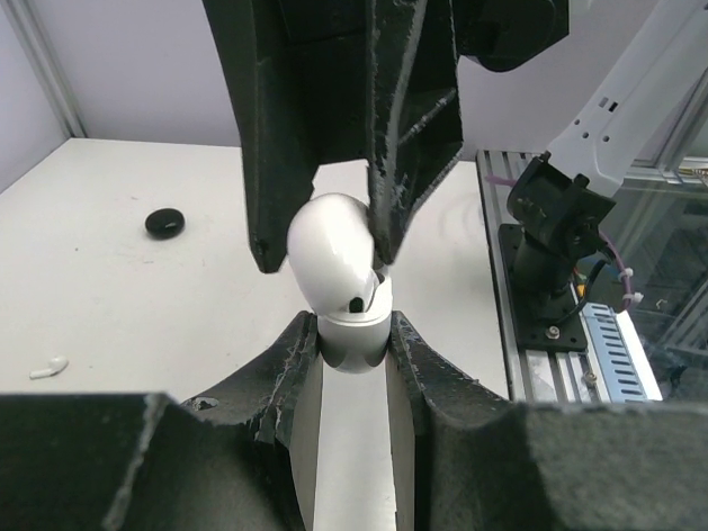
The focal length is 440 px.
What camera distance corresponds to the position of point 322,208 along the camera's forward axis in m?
0.11

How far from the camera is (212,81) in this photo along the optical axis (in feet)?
2.36

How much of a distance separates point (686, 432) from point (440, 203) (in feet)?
2.01

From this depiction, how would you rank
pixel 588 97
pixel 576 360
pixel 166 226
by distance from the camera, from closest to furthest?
pixel 576 360, pixel 166 226, pixel 588 97

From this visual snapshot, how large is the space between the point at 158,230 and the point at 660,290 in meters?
0.85

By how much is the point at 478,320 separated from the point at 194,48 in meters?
0.59

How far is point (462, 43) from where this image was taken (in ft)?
0.77

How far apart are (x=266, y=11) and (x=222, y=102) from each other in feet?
2.13

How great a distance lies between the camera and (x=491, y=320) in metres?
0.47

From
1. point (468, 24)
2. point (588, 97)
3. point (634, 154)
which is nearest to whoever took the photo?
point (468, 24)

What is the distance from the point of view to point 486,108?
27.45 inches

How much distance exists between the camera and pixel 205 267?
0.53 meters

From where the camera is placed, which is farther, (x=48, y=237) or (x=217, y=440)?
(x=48, y=237)

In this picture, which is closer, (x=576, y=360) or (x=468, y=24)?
(x=468, y=24)

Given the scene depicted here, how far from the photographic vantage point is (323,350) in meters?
0.12

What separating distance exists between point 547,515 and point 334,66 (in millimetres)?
170

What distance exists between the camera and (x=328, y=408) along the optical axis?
1.301 ft

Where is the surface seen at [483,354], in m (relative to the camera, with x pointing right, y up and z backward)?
(0.129, -0.089, -0.439)

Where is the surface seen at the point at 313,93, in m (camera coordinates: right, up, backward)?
(-0.016, 0.069, -0.177)

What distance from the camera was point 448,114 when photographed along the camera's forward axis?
0.17m

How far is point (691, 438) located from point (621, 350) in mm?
487

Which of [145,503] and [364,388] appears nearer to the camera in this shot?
[145,503]

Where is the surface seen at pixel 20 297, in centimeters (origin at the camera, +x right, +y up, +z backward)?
(-37.6, -3.6, -49.3)
